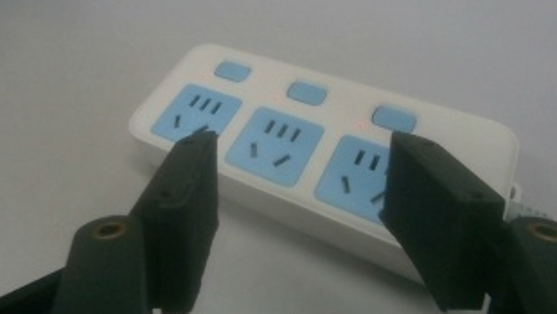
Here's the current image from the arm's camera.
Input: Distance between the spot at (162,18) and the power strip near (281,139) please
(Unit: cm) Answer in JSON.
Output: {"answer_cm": 16.3}
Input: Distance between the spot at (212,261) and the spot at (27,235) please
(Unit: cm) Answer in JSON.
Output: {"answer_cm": 9.6}
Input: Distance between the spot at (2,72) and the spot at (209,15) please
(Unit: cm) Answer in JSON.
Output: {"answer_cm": 14.9}
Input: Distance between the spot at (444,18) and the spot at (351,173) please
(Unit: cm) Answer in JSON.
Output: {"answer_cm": 14.9}
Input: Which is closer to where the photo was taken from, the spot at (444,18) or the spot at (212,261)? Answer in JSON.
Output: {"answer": "spot at (212,261)"}
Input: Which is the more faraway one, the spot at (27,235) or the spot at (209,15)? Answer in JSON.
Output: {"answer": "spot at (209,15)"}
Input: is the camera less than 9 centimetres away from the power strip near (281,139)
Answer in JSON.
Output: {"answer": false}
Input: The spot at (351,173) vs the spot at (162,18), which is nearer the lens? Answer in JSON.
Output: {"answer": "spot at (351,173)"}
